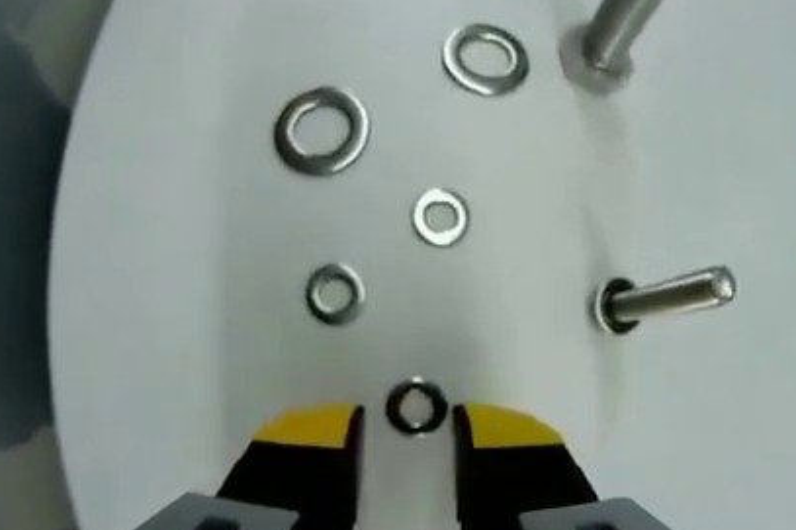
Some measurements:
I'm about to grab the small washer at (439,196). How wide is it (mm)? Answer: 18mm
Compute the depth of the small washer at (439,196) in camera coordinates. Answer in mm. Answer: 140mm
